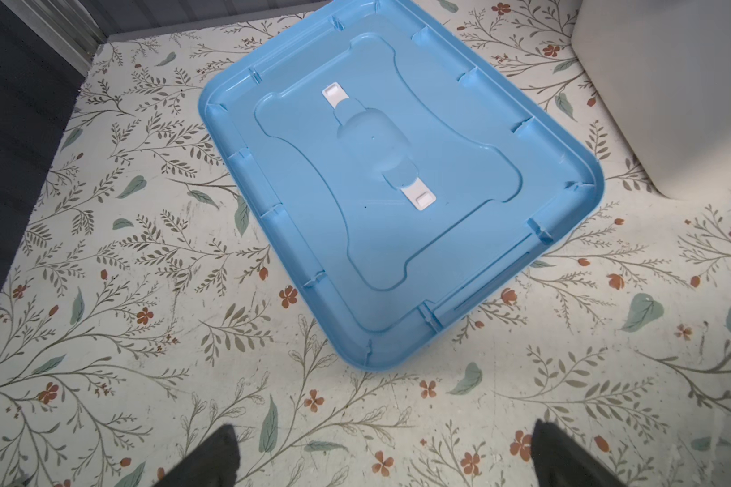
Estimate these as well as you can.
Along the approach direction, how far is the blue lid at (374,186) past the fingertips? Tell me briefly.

206 mm ahead.

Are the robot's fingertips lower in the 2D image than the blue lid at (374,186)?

Yes.

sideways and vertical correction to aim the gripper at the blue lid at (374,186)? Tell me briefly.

Translate 6 mm to the left and 29 mm up.

